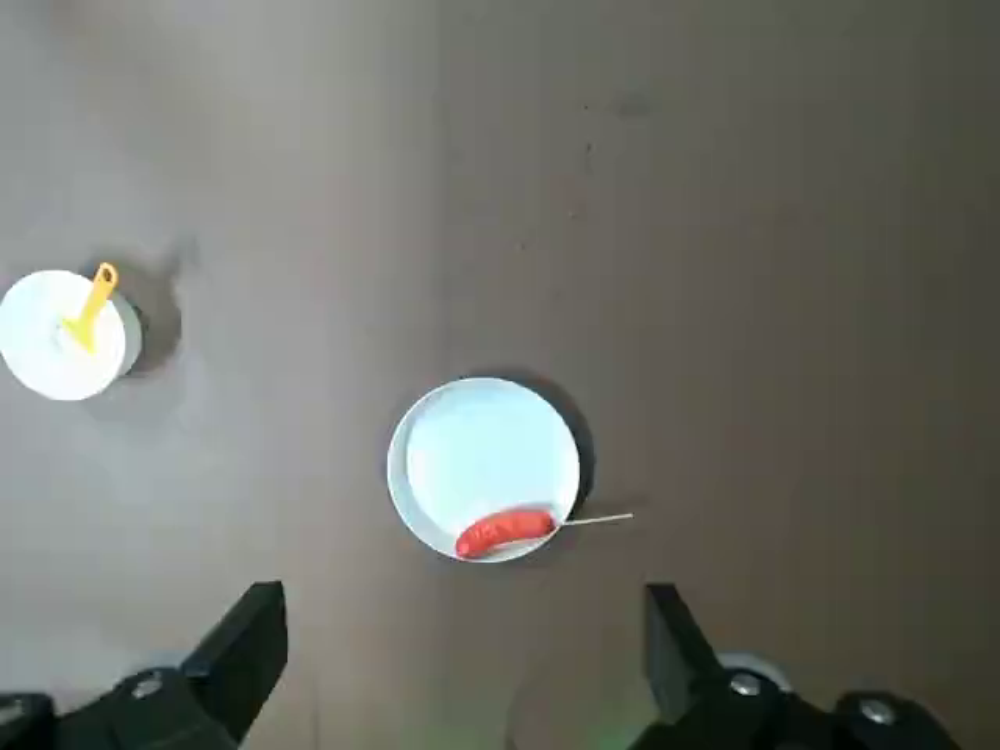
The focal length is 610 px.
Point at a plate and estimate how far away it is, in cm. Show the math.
Pixel: (480, 449)
Edges: (390, 494), (571, 432)
Span in the image = sqrt((571 - 390)^2 + (494 - 432)^2) = 191 px
Physical span ≈ 18.4 cm
Depth = focal length * physical span / span in the image = 610 * 18.4 / 191 = 58.8 cm
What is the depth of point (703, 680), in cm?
10.1
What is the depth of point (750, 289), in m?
0.560
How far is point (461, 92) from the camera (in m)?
0.544
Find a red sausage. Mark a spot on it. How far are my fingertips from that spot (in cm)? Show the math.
Where the fingertips would meet: pixel (468, 589), depth ≈ 15.6 cm
Red sausage: pixel (505, 527), depth ≈ 57.4 cm
Forward = object depth - fingertip depth = 57.4 - 15.6 = 41.8 cm
Right of the fingertips ≈ 1.2 cm
Down from the fingertips ≈ 8.8 cm
Total distance = sqrt(forward^2 + right^2 + down^2) = sqrt(41.8^2 + 1.2^2 + 8.8^2) = 42.7 cm
